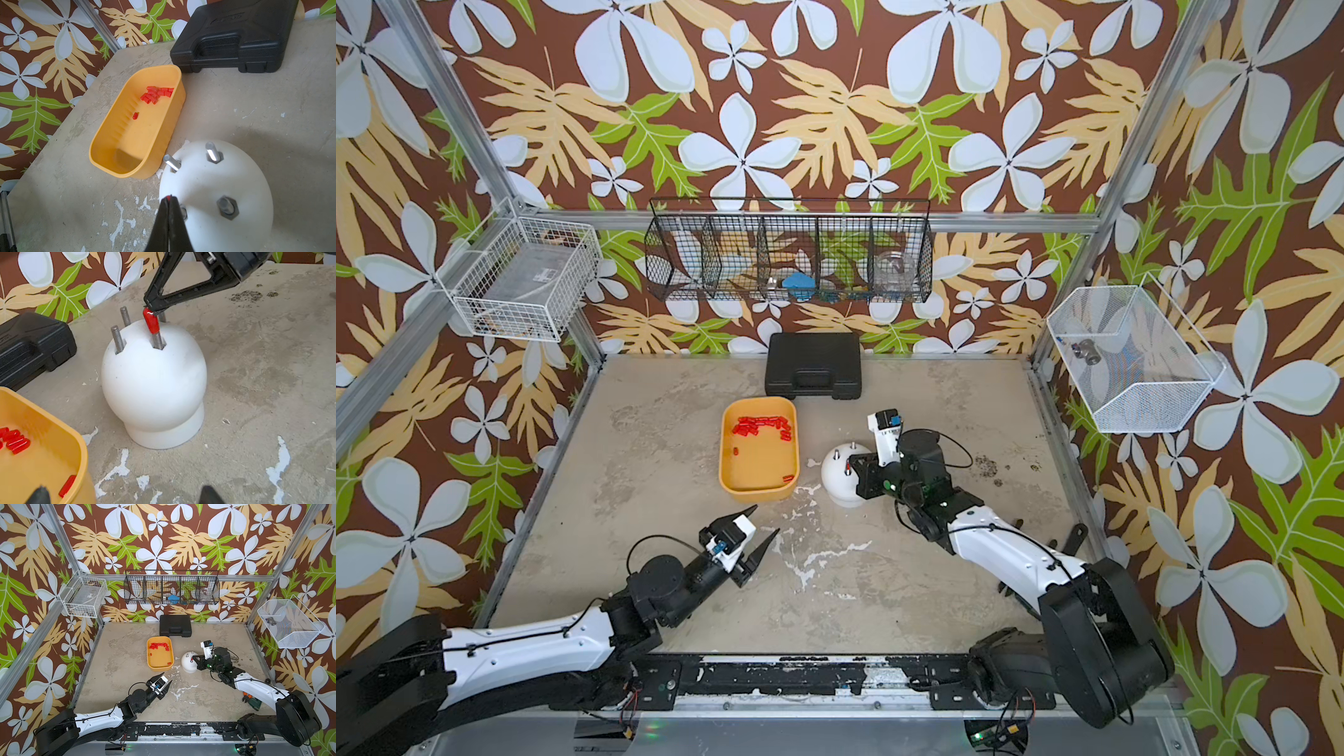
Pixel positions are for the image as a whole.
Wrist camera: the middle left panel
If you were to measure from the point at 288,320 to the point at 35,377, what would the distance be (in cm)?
43.2

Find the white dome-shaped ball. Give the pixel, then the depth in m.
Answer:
(154, 383), 0.272 m

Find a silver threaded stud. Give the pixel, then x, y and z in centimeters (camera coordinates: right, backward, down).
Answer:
[158,341], at (-1.1, -27.5, -3.4)

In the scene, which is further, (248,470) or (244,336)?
(244,336)

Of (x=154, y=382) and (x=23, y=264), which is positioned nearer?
(x=154, y=382)

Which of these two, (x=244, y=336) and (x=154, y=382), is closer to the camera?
(x=154, y=382)

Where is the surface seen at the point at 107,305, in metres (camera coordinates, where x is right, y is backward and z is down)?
(-0.151, -0.666, -0.169)

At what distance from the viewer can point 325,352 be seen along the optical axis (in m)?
0.396

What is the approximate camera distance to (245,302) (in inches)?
21.00

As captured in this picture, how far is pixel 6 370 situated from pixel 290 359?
43.3 cm

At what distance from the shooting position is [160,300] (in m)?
0.252

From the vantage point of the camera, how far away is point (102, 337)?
21.65 inches

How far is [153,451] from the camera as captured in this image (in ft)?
1.060

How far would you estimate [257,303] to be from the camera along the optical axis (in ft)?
1.722

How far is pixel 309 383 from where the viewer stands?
0.361 m

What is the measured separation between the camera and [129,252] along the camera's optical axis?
0.770 metres

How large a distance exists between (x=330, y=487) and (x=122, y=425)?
212 millimetres

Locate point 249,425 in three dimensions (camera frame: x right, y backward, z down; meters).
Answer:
(0.085, -0.329, 0.046)

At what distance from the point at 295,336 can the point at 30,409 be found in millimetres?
371
